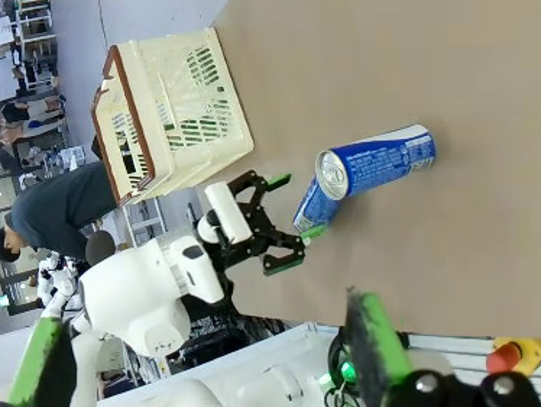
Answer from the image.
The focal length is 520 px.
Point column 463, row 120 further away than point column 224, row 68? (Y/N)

N

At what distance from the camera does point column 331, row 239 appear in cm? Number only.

82.2

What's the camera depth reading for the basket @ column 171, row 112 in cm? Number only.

89.3

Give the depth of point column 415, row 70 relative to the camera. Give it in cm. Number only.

56.3

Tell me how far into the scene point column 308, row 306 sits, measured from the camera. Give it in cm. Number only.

94.8

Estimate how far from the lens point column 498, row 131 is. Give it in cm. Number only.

49.0

